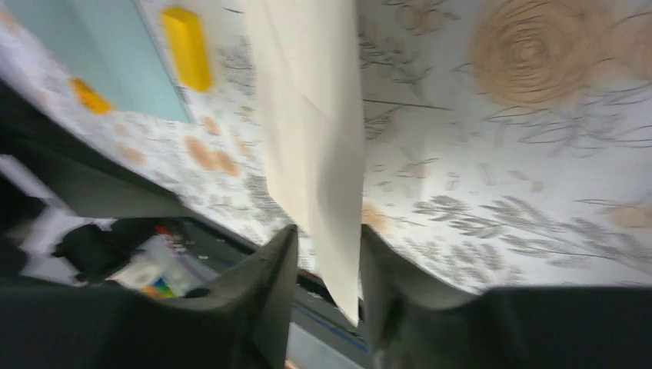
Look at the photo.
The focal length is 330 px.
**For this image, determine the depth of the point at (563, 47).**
4.4 in

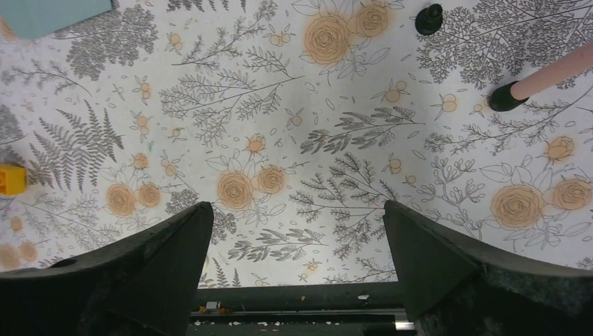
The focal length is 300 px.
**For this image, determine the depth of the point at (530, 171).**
9.9 in

